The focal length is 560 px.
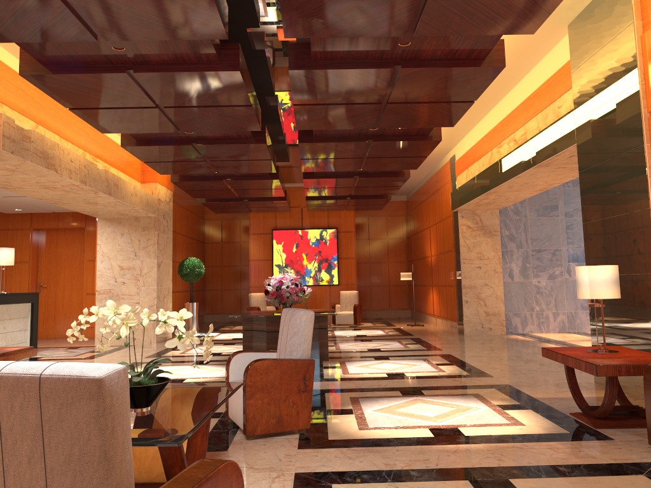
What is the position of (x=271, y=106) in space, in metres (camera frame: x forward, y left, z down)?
(9.47, 0.90, -1.93)

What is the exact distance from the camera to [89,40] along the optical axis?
4811mm

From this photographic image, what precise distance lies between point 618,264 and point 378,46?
326 cm

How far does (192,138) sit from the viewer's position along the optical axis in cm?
838

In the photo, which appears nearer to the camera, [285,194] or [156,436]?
[156,436]

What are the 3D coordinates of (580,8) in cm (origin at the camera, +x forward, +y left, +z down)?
(632, -286, -239)

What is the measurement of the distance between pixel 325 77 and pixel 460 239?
7.50 m

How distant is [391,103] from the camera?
6706 mm

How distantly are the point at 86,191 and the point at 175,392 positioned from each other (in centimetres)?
627

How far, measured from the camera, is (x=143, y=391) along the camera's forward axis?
9.96 ft

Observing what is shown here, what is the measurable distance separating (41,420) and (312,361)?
3.12 metres

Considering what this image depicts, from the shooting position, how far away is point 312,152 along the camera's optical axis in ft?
29.6

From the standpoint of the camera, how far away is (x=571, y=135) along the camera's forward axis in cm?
670

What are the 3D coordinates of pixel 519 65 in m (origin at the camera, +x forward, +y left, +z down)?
(7.95, -2.73, -2.21)

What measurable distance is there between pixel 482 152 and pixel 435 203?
411cm

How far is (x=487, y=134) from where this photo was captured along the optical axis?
33.4ft

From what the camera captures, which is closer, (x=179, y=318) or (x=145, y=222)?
(x=179, y=318)

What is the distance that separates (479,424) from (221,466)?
335cm

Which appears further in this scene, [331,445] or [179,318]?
[331,445]

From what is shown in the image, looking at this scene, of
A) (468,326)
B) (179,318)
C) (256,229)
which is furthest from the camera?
(256,229)

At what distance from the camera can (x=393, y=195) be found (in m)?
19.5

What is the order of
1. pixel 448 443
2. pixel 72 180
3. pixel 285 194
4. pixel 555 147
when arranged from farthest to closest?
pixel 285 194 → pixel 72 180 → pixel 555 147 → pixel 448 443

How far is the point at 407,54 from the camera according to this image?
549 cm
